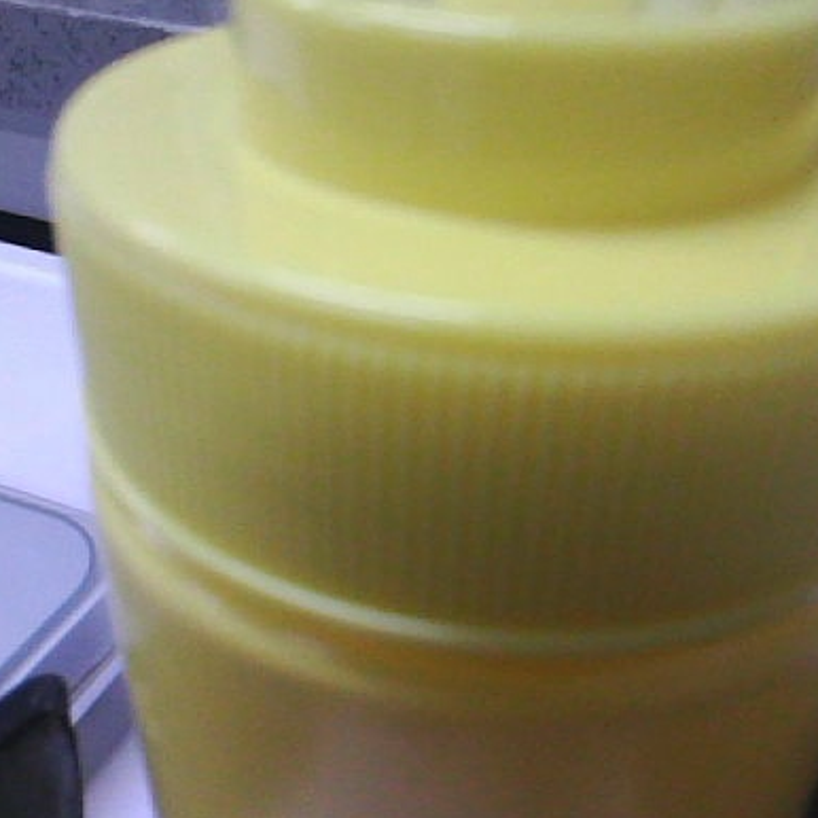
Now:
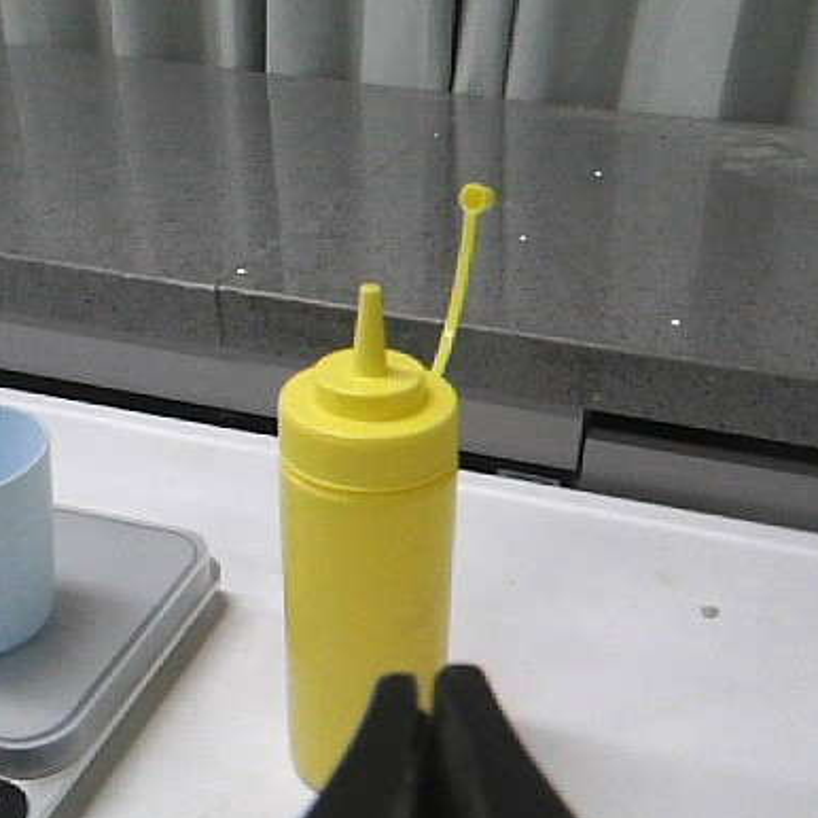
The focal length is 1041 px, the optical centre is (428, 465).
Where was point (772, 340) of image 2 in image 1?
out of view
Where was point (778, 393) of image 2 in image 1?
out of view
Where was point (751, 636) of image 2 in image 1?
out of view
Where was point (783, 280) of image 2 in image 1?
out of view
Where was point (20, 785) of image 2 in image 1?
out of view
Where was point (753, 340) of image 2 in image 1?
out of view
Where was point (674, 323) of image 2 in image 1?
out of view
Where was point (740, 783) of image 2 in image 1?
out of view
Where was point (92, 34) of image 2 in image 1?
out of view
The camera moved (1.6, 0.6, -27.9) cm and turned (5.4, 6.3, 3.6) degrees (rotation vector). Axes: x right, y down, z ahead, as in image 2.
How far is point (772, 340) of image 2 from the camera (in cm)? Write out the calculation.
Match in image 1: out of view, so can't triangulate
Depth ≈ 57.7 cm
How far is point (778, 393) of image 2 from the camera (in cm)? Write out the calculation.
Match in image 1: out of view, so can't triangulate
Depth ≈ 54.3 cm
